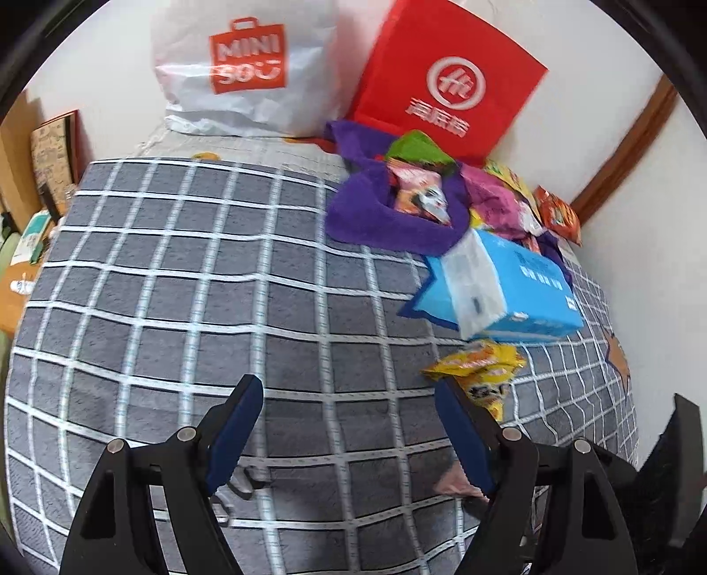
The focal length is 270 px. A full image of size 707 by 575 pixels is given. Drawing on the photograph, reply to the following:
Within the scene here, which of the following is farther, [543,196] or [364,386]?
[543,196]

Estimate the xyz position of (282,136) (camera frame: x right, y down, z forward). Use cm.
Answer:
(-9.1, -23.5, 31.3)

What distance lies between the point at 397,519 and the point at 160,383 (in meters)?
0.164

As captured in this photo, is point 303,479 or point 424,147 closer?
point 303,479

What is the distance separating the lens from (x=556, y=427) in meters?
0.195

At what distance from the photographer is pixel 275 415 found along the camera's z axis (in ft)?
0.472

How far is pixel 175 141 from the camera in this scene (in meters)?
0.250

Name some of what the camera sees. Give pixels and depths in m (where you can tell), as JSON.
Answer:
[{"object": "purple cloth bin", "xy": [389, 221], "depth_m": 0.221}, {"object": "red bag", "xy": [446, 80]}]

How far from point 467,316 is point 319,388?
0.140 metres

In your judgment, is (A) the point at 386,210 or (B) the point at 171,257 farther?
(A) the point at 386,210

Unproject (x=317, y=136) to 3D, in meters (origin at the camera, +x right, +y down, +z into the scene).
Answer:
(-0.045, -0.247, 0.338)

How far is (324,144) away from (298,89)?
0.311 feet

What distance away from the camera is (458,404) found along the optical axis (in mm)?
87

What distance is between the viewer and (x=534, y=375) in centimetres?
22.5

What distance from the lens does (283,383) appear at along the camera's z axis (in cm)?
15.6

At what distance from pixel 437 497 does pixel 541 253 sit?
0.391 m

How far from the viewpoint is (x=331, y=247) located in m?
0.224

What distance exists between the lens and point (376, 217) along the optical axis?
21.8 centimetres
